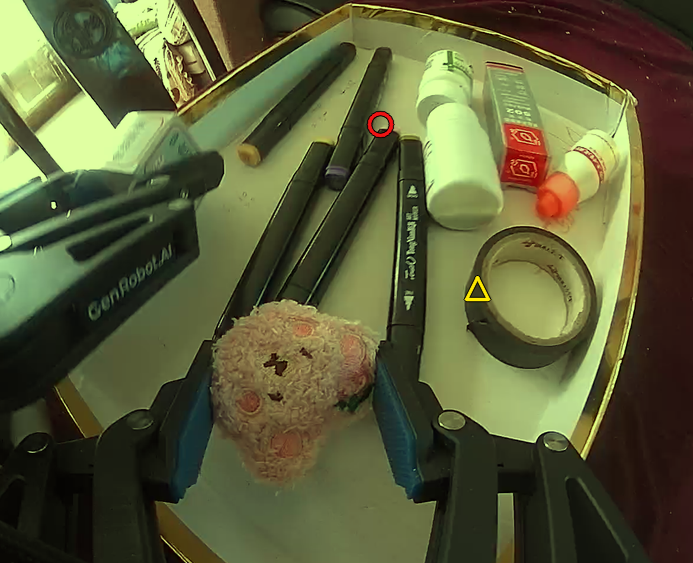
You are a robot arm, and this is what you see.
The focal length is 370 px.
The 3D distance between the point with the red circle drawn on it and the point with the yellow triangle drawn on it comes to 12.4 cm.
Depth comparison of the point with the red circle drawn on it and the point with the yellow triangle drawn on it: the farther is the point with the red circle drawn on it.
